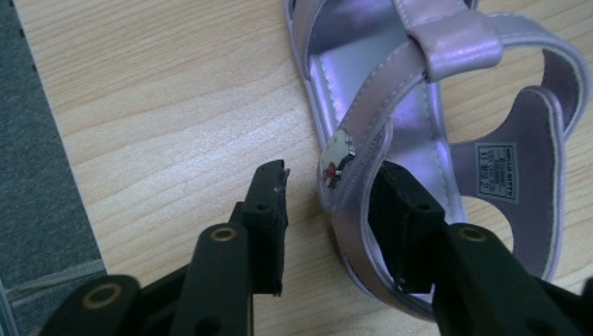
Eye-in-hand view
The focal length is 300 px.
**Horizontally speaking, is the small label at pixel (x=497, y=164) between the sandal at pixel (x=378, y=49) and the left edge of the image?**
no

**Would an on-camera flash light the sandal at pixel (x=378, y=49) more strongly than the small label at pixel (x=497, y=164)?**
no

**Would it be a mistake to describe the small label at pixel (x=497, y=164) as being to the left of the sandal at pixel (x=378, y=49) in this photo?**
yes

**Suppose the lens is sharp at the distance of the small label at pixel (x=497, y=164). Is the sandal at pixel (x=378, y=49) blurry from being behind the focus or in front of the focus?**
behind the focus

